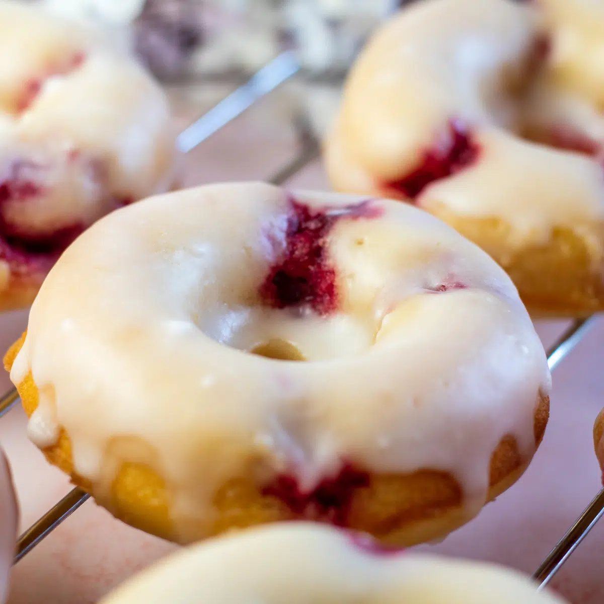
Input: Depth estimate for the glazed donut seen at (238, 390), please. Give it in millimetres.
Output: Roughly 200 mm
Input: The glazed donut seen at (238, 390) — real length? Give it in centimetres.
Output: Roughly 7.8 cm
